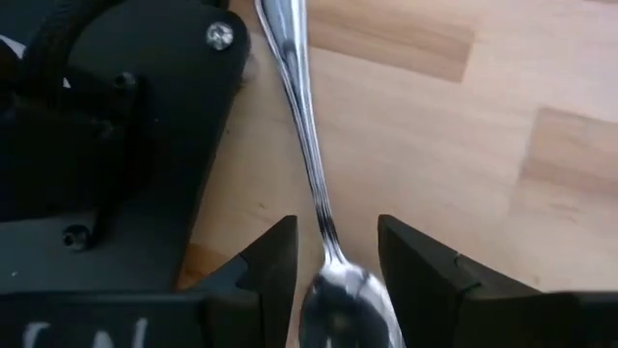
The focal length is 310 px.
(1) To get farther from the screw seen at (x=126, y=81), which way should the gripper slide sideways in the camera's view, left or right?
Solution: right
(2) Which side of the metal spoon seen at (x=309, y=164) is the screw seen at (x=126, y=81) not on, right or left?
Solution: right
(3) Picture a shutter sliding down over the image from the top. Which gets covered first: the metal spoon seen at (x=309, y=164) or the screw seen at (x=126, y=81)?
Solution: the screw
